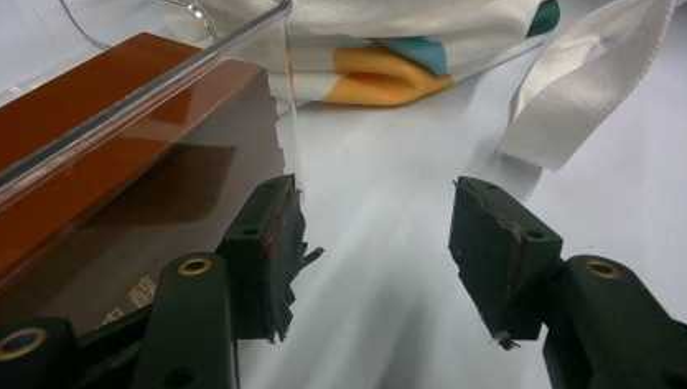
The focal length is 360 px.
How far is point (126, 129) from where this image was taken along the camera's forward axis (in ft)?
0.273

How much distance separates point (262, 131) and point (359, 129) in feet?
0.242

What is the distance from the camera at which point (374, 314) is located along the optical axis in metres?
0.119

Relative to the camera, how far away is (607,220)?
0.145m

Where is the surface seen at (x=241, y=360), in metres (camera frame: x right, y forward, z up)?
(-0.031, 0.109, -0.051)

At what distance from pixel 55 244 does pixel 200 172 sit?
3.6cm

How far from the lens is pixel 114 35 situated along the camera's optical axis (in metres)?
0.236

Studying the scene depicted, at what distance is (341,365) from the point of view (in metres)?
0.109

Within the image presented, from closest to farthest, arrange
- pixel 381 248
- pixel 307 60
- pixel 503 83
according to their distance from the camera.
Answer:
pixel 381 248, pixel 307 60, pixel 503 83

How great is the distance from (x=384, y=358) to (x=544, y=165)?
98 mm

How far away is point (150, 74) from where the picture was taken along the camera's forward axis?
3.88 inches

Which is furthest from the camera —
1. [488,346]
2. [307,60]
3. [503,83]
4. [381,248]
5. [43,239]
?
[503,83]

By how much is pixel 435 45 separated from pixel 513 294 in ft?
0.425

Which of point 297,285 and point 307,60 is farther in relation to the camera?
point 307,60

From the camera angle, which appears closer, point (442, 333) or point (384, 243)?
point (442, 333)

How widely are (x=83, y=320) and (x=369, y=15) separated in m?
0.140

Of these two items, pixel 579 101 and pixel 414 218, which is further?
pixel 414 218

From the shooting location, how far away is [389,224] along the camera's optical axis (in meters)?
0.142

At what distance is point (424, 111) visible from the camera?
0.187m

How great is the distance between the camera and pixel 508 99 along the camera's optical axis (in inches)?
7.69

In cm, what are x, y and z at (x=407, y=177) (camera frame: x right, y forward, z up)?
(2.8, 15.8, 0.8)

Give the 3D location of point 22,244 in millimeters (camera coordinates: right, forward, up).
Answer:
(-58, 64, -9)

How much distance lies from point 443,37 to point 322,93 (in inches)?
2.44
